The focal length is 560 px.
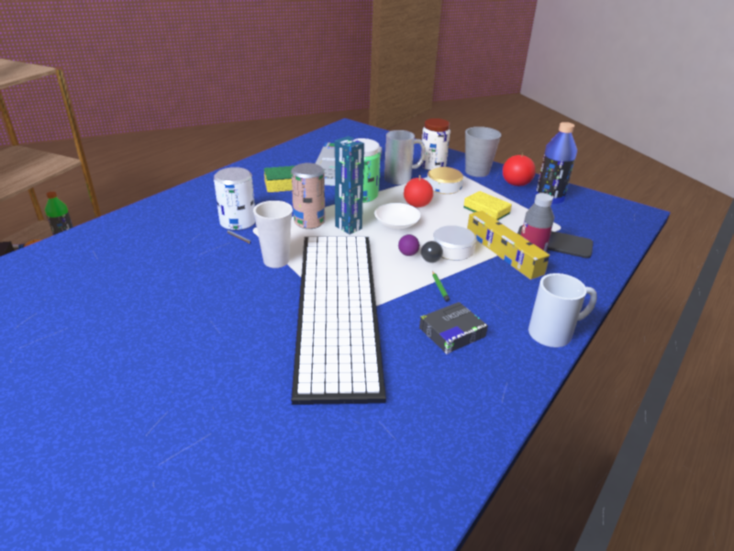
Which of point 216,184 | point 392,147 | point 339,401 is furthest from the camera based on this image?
point 392,147

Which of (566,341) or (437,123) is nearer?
(566,341)

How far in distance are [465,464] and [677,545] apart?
1.135 metres

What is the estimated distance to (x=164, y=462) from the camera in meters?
0.686

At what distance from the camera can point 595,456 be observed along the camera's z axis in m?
1.689

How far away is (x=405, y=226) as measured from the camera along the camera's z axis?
1.151 m

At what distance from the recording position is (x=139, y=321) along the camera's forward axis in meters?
0.903

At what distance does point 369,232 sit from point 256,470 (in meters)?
0.597

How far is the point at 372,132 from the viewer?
5.383ft

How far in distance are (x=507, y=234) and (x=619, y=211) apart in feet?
1.204

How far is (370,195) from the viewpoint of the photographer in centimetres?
125.8

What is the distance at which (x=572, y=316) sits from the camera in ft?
2.796

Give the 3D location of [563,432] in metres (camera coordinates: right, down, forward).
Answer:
(0.621, 0.493, 1.763)

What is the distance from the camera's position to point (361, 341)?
85.6cm

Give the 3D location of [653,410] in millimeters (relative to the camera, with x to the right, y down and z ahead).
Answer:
(289, 136, 564)

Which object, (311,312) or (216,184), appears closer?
(311,312)

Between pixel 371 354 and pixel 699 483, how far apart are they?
1.334m
